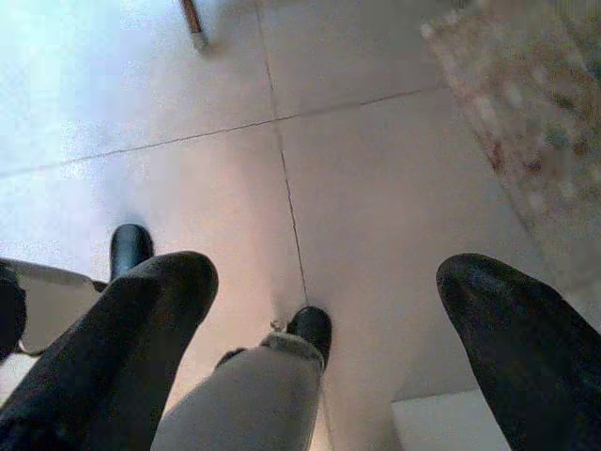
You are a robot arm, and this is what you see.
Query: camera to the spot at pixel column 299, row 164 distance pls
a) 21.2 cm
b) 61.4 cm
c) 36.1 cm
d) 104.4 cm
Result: b) 61.4 cm
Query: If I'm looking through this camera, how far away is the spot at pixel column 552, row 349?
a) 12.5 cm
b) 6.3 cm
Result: b) 6.3 cm
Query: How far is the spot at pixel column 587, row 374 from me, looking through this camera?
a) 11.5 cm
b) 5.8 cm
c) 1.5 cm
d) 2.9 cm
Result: b) 5.8 cm
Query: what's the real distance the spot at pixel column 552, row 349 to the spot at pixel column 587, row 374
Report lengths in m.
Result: 0.006 m
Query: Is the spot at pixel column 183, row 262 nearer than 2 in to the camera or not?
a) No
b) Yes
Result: a) No
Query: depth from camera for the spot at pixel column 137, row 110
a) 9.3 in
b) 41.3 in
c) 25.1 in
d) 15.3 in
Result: c) 25.1 in
